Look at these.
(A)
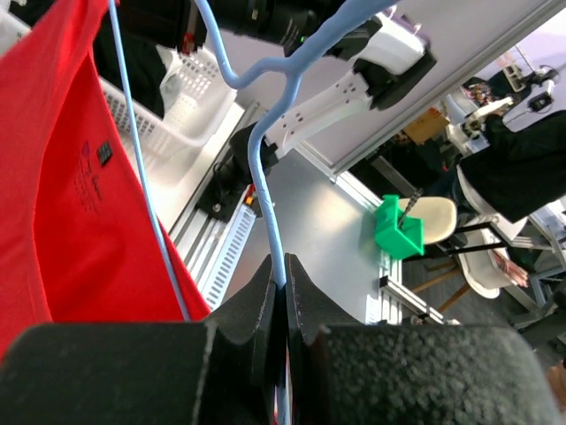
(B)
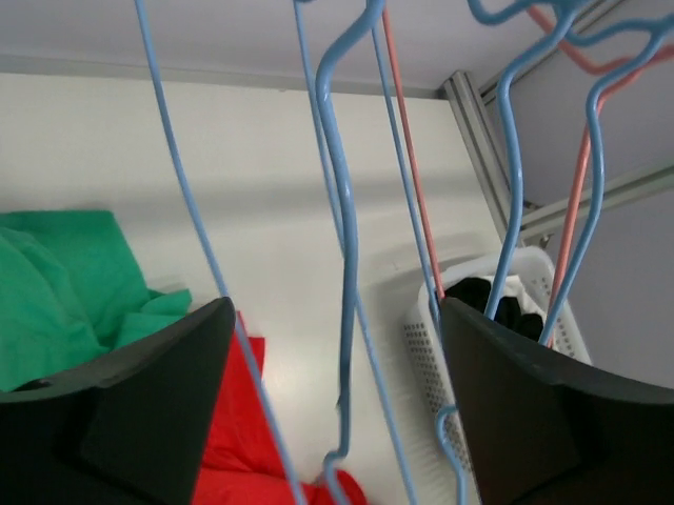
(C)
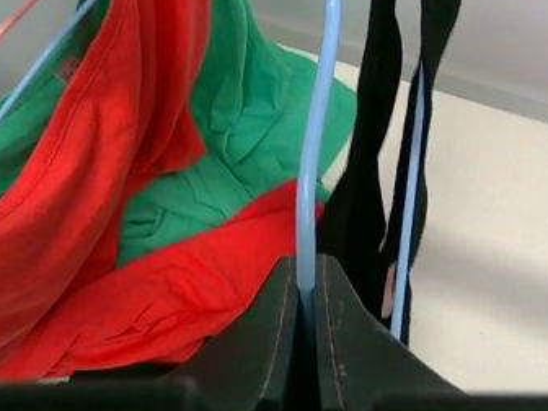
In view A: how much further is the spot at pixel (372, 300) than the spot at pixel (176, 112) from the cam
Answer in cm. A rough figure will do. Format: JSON {"value_cm": 12}
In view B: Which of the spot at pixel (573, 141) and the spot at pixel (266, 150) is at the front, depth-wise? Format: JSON {"value": "spot at pixel (266, 150)"}
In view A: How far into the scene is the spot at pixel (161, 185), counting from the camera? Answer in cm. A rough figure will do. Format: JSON {"value_cm": 61}
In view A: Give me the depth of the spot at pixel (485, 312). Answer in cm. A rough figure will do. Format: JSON {"value_cm": 286}
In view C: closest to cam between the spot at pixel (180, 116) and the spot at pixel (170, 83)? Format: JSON {"value": "spot at pixel (170, 83)"}
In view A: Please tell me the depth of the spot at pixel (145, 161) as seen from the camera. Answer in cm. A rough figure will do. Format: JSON {"value_cm": 61}
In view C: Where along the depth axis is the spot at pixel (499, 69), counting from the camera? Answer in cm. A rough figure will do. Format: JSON {"value_cm": 61}
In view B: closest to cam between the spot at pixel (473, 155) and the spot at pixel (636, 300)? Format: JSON {"value": "spot at pixel (636, 300)"}
